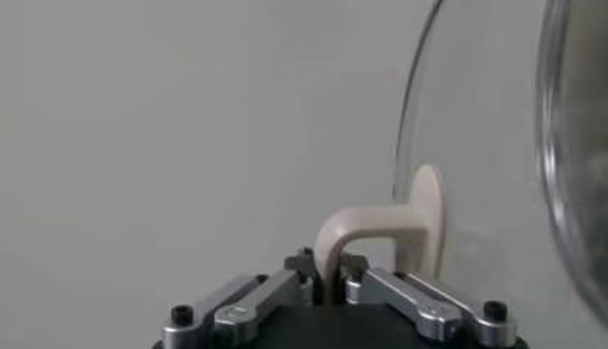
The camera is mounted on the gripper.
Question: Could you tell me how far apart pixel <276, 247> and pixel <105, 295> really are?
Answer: 24.0 cm.

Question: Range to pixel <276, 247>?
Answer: 59.1 cm.

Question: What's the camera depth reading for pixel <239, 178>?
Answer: 58.1 cm.

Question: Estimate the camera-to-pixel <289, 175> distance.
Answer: 57.3 cm.

